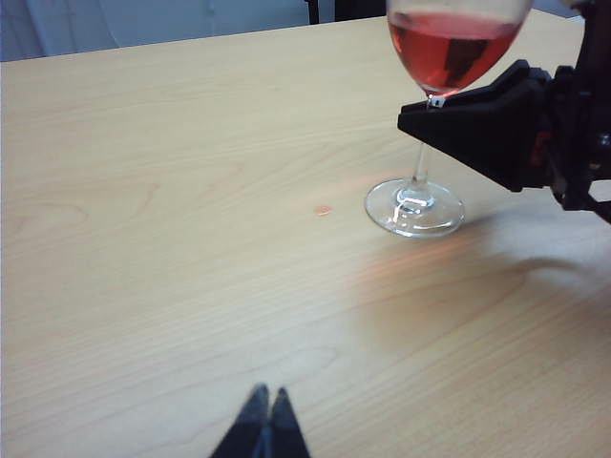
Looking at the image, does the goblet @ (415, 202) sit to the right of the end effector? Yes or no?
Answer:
yes
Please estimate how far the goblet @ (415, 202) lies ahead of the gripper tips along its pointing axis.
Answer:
roughly 241 millimetres
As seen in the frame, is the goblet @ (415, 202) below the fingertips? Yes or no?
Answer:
no
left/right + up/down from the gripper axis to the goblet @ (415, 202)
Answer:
right by 86 millimetres / down by 65 millimetres
